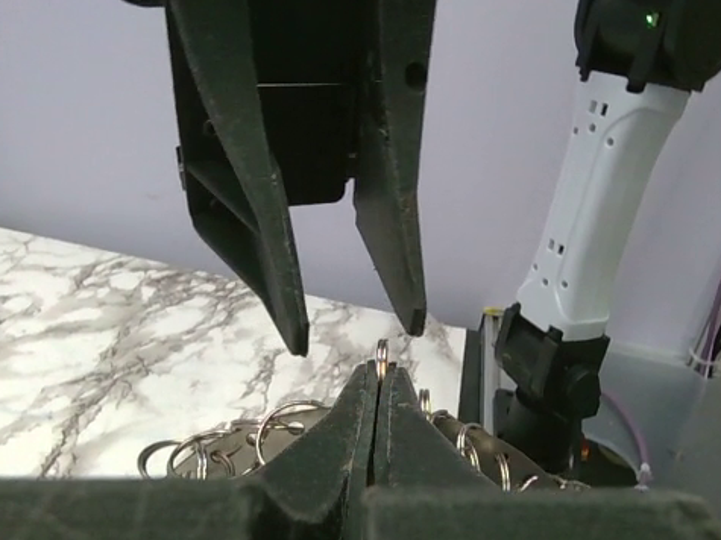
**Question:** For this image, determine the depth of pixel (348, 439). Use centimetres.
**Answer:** Somewhere near 9.6cm.

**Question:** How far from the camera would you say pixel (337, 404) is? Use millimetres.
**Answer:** About 116mm from the camera.

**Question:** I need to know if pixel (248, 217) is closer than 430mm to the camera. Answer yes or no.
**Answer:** Yes

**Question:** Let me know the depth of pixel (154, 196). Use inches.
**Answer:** I'd say 33.7in.

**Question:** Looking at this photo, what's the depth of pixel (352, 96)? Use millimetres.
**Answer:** 215mm from the camera.

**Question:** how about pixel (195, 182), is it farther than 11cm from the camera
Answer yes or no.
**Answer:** Yes

